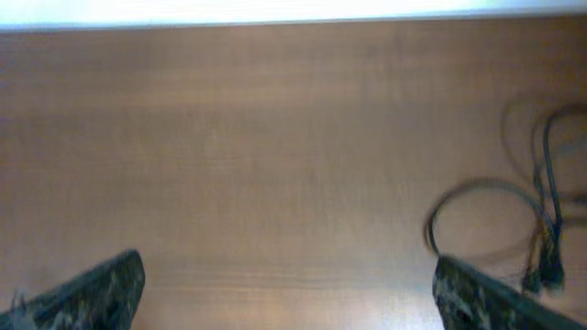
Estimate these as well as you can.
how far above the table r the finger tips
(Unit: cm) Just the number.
32.8
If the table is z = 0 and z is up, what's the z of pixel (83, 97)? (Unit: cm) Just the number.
0.0
